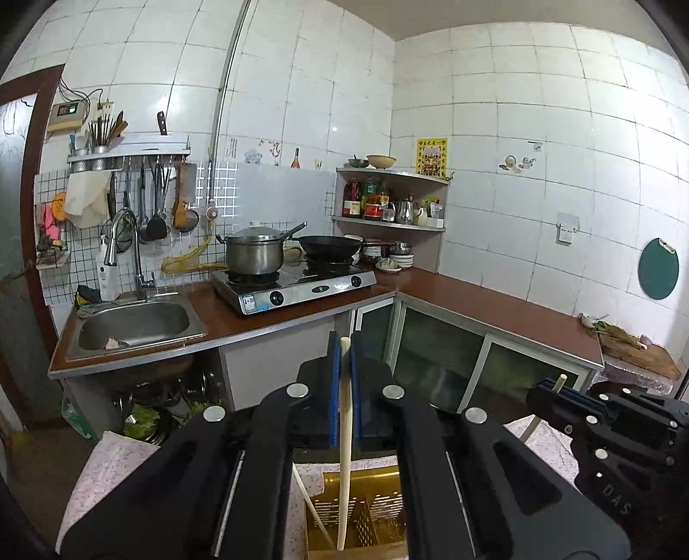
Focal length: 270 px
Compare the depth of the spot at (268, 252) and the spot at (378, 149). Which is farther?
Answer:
spot at (378, 149)
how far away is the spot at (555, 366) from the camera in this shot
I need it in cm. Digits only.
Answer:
78.2
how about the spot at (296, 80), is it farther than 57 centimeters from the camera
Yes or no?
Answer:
yes
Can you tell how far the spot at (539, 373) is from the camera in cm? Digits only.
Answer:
86.7
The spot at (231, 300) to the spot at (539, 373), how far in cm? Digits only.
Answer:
131.3
